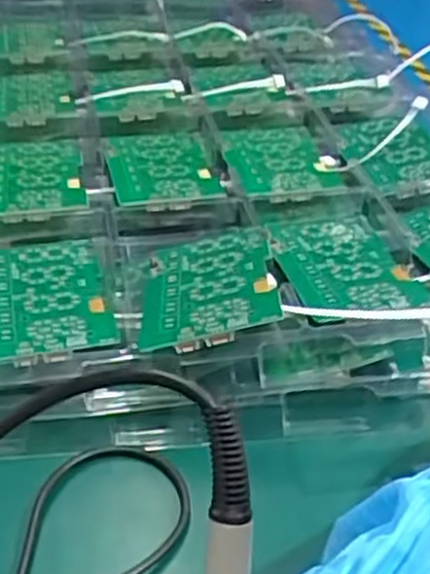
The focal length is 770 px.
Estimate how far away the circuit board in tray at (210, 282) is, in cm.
48.3
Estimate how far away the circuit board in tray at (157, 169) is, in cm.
63.4
